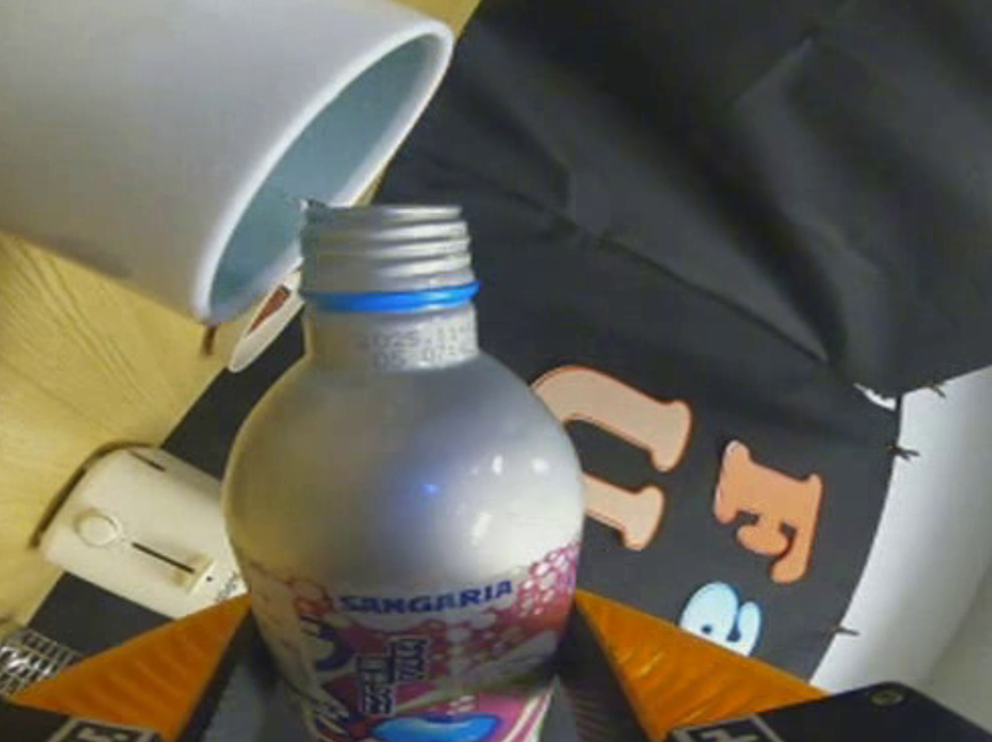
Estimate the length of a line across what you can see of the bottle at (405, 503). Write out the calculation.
Real size ≈ 6.1 cm
Edge pixels: (224, 503), (583, 503)
Apparent size = 583 - 224 = 359 px
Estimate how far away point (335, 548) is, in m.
0.097
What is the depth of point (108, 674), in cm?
10.1
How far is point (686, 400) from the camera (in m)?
0.970
